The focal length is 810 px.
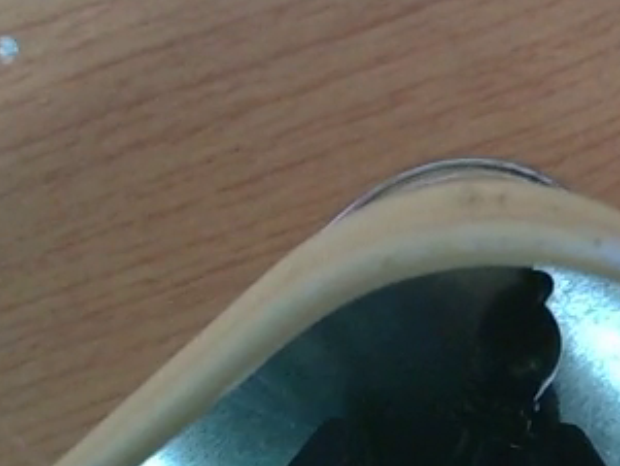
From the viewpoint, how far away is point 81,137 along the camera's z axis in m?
0.105

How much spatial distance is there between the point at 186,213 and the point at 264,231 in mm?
10

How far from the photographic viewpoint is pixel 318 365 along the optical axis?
0.102 meters

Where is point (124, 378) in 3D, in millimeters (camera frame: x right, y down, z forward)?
(-23, 18, 108)

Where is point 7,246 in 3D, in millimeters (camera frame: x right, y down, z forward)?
(-37, 1, 109)

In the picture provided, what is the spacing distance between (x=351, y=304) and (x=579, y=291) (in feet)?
0.091

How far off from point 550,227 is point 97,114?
0.057 metres

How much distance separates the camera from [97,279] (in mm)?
107

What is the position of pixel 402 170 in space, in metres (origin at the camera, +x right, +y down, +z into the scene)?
(0.011, -0.008, 0.098)

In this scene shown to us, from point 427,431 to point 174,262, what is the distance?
0.038 metres

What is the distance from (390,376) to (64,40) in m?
0.058

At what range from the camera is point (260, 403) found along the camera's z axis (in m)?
0.104

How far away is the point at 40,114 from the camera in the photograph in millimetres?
106

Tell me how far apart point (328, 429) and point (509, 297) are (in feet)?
0.089

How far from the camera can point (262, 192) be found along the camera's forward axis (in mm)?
102

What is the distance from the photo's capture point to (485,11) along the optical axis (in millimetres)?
94

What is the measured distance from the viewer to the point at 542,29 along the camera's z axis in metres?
0.093

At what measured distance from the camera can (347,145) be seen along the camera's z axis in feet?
0.326
